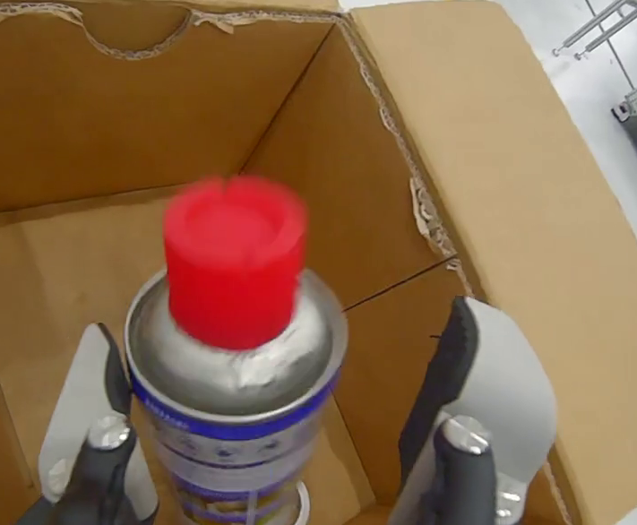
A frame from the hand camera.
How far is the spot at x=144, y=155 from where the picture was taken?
28.1 cm.
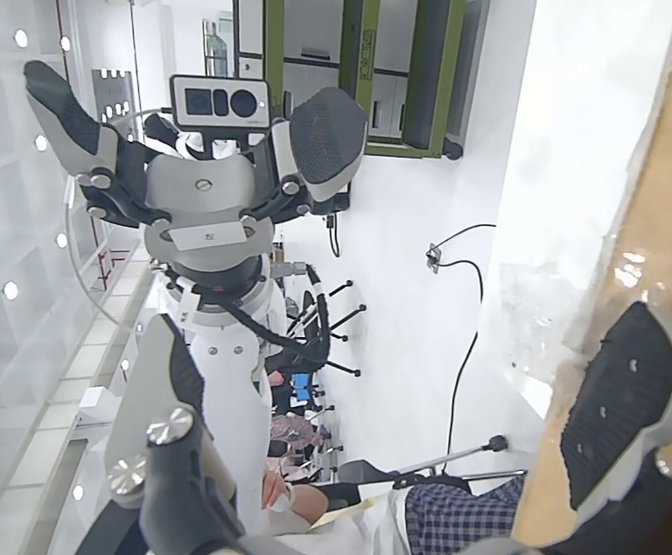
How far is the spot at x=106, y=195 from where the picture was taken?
22.3 cm.
